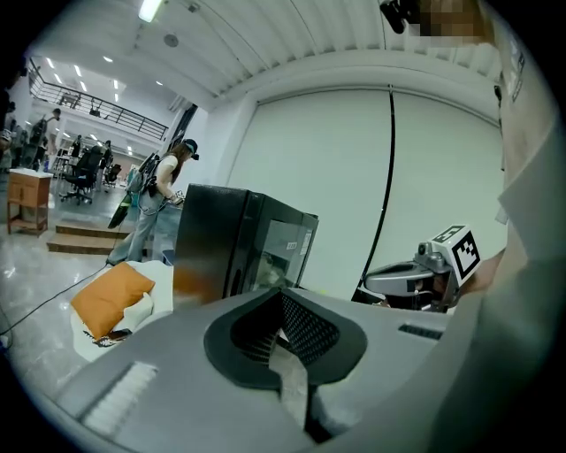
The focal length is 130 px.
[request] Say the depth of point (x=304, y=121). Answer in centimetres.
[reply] Approximately 119.8 cm.
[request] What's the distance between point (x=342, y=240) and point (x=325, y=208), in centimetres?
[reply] About 27.9 cm.
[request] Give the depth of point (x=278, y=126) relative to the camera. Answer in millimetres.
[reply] I'd say 1366 mm.
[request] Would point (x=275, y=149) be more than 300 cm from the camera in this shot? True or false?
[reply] False
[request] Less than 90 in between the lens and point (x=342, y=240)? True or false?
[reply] True
